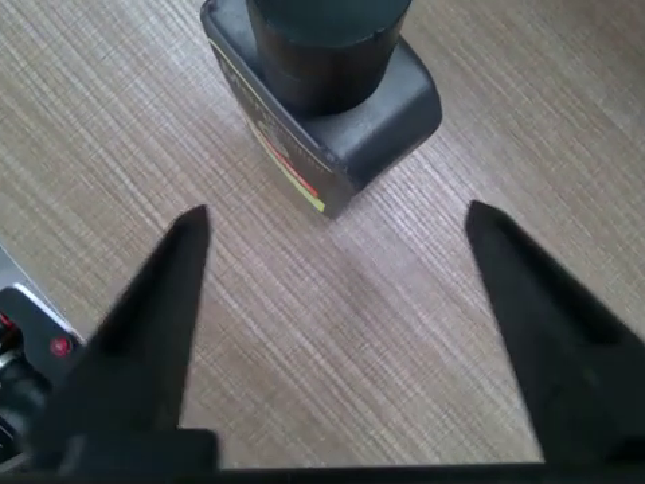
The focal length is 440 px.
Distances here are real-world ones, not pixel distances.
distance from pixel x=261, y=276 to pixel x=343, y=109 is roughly five inches
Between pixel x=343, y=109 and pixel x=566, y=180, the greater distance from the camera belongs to pixel x=566, y=180.
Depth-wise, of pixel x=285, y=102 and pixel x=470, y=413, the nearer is pixel x=285, y=102.
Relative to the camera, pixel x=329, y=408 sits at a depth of eight inches.
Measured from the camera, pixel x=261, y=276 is eight inches away.
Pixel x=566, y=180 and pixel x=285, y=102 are seven inches apart.
